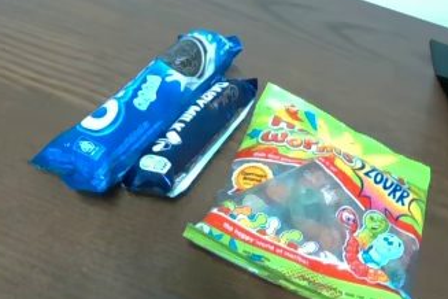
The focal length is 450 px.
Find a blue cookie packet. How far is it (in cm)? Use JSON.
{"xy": [93, 151], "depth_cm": 24.8}
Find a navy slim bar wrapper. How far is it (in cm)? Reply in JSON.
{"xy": [163, 173], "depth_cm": 26.2}
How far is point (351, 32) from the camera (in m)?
0.486
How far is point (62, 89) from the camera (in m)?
0.330
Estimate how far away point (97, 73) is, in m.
0.352
